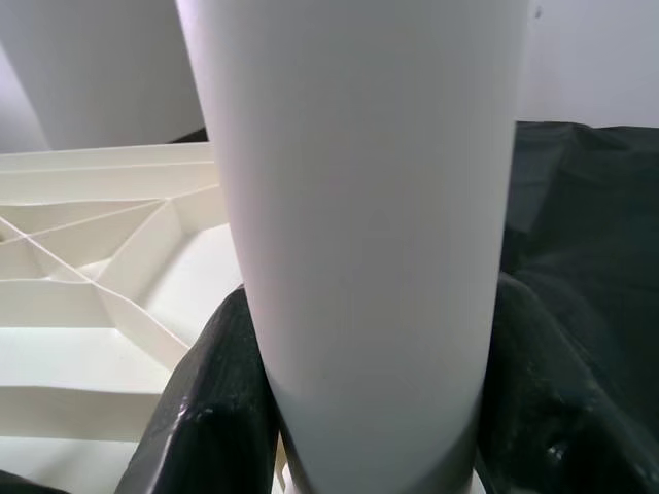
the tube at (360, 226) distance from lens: 5 centimeters
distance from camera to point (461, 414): 6 centimeters
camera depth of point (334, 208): 5 centimeters
